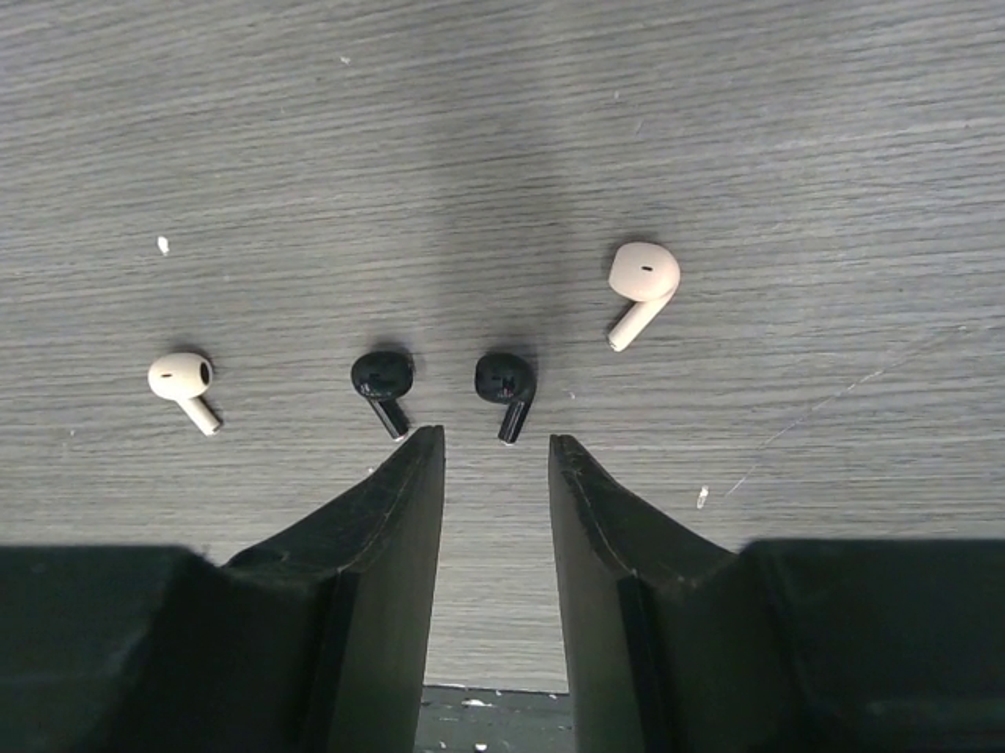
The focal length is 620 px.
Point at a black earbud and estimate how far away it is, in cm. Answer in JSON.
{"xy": [504, 377], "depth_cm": 17.7}
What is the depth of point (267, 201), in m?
0.176
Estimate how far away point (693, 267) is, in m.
0.165
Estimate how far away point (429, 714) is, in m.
0.260
